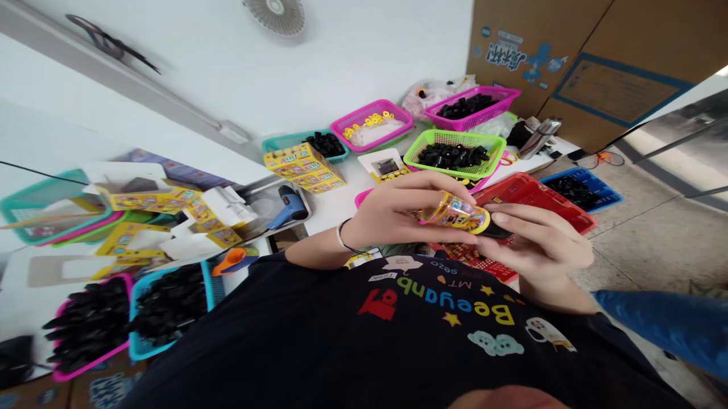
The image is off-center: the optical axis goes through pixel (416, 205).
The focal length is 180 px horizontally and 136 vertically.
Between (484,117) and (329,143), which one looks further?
(329,143)

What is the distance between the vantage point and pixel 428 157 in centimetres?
72.2

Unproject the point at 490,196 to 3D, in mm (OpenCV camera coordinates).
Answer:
(420, -66, 1027)

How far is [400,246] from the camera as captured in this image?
1224 mm

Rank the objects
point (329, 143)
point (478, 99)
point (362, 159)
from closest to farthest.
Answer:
1. point (362, 159)
2. point (478, 99)
3. point (329, 143)

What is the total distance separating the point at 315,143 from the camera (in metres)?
0.923

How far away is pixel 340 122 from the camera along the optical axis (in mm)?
888

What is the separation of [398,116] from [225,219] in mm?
1026

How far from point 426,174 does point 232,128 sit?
3.466ft

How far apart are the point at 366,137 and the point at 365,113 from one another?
18.8cm

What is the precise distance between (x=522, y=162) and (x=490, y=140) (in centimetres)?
21.8

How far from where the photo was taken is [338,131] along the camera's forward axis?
0.872 metres

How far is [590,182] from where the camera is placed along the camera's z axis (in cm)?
123.8

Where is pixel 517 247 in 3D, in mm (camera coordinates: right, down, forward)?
(95, 53, 170)

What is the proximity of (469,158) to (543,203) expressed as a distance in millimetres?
426

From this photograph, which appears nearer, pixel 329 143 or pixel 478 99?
pixel 478 99

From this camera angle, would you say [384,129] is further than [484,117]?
Yes

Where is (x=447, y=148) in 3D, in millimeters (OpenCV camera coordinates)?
(136, -323, 785)

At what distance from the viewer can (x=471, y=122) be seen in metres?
0.729

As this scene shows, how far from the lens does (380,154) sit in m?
0.706

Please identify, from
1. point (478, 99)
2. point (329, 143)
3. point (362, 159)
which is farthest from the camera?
point (329, 143)

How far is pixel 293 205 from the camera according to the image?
791mm

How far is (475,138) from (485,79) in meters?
0.456
